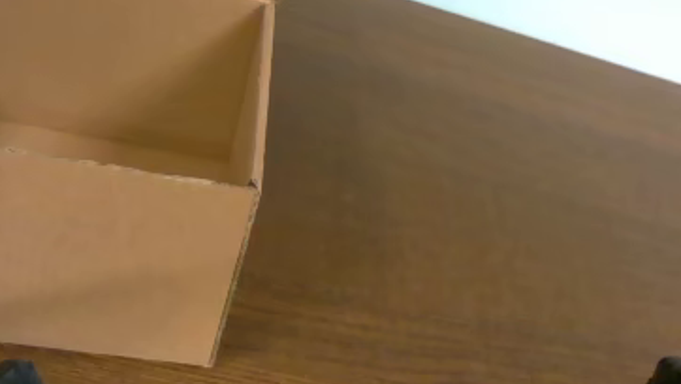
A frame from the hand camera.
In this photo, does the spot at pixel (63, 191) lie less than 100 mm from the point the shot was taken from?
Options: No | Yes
No

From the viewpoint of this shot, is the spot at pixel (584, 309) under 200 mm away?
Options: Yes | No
No

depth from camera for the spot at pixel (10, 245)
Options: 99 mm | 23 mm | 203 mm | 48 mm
203 mm

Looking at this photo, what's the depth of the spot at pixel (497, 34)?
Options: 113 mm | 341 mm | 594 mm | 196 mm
594 mm

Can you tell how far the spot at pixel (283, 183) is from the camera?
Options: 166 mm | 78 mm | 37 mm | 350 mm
350 mm

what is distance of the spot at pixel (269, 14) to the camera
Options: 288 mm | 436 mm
288 mm

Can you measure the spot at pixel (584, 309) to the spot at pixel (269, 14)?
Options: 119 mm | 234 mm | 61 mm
234 mm

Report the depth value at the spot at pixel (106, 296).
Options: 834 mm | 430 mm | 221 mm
221 mm

